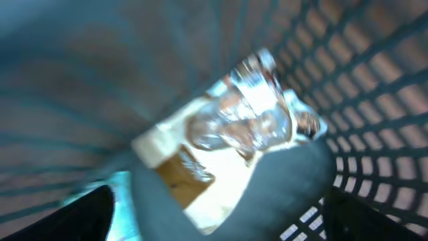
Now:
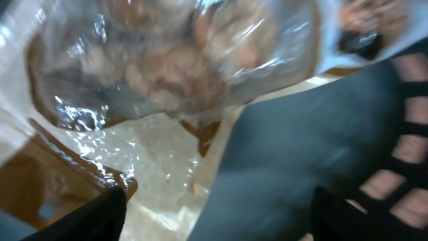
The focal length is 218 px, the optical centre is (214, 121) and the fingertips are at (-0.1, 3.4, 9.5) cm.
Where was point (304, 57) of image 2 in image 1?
[287, 133]
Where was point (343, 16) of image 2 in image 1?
[299, 121]
